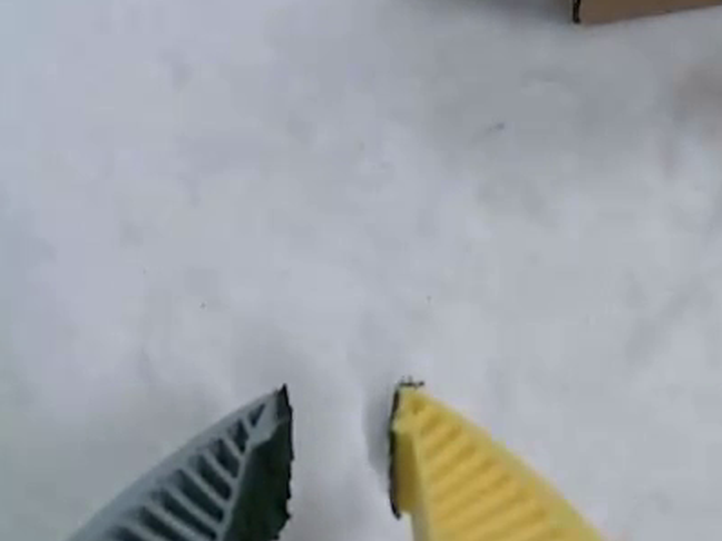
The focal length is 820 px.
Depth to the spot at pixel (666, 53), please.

Approximately 6.7 inches.

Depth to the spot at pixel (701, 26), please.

Approximately 6.7 inches.

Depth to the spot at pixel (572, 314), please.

Approximately 6.2 inches.

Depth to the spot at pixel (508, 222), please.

Approximately 6.5 inches.

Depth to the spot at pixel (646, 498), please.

Approximately 5.7 inches.

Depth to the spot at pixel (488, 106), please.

Approximately 6.8 inches.

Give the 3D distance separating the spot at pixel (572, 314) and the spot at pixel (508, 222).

Around 0.9 inches, point to point.

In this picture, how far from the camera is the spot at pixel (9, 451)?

It's roughly 6.7 inches from the lens.

